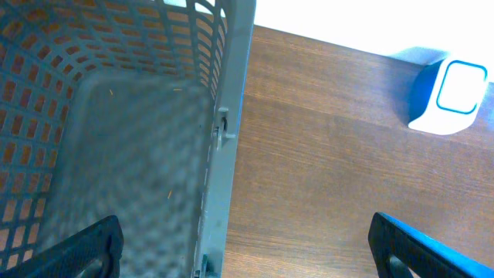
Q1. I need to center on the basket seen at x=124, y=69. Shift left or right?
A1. Left!

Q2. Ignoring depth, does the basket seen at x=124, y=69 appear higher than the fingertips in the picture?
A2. Yes.

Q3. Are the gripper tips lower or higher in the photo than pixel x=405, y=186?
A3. In the photo, the gripper tips appear lower than pixel x=405, y=186.

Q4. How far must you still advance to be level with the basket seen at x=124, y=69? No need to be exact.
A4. About 15 in along the axis.

